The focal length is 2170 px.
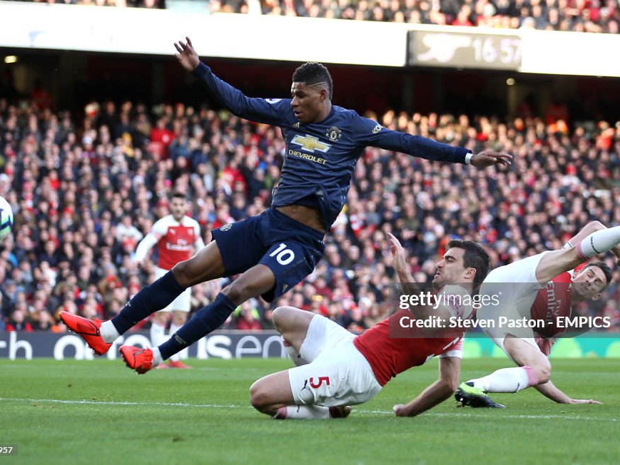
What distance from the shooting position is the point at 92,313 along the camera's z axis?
36.1 metres

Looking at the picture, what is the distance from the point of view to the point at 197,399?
721 inches

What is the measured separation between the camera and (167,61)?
171ft

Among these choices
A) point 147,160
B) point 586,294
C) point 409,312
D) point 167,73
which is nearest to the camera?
point 409,312

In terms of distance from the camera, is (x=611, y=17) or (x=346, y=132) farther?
(x=611, y=17)

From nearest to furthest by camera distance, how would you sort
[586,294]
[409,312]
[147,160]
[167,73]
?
[409,312] → [586,294] → [147,160] → [167,73]

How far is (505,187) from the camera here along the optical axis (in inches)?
1948

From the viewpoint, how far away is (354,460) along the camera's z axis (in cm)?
1022

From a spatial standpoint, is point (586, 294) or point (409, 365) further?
point (586, 294)

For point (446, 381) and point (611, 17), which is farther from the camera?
point (611, 17)

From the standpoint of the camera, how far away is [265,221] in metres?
15.8

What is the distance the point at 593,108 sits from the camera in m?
58.6

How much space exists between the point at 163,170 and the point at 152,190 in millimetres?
468

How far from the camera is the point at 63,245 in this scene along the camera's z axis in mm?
38422

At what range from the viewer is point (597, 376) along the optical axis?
27347 mm

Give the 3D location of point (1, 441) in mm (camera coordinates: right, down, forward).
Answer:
(-1634, 1106, 11506)

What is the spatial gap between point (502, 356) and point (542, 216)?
8351mm

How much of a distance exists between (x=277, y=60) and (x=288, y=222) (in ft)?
109

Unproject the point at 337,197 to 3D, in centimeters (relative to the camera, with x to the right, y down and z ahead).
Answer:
(20, -26, 1612)

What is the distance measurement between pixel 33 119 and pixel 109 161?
185cm

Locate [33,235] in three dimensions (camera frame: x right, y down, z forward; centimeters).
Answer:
(-487, 6, 3830)

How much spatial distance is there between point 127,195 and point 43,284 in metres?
4.93

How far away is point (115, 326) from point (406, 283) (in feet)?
10.2
